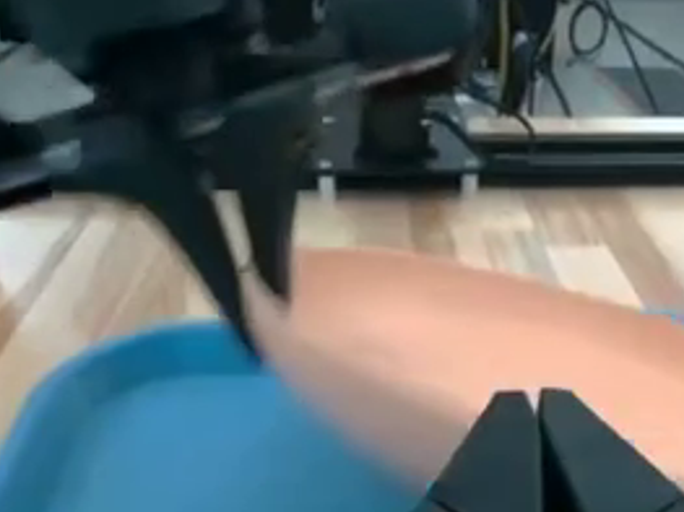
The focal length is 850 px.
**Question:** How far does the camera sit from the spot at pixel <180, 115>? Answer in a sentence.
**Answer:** The scene depth at the spot at pixel <180, 115> is 26.5 cm.

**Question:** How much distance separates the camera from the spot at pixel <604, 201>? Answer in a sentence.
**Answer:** The spot at pixel <604, 201> lies at roughly 62.1 cm from the camera.

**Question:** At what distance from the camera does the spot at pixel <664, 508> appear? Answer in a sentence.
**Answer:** From the lens, the spot at pixel <664, 508> is about 6.9 cm away.

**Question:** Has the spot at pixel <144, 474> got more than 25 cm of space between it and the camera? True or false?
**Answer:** True.

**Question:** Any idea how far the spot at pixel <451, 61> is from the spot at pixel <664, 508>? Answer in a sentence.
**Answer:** The spot at pixel <451, 61> and the spot at pixel <664, 508> are 22.5 cm apart.

